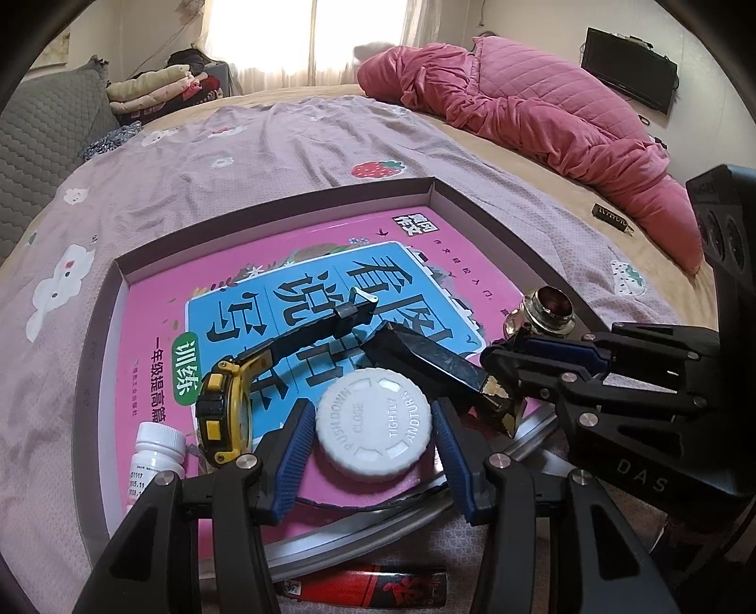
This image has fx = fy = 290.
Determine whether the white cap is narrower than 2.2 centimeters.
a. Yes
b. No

b. No

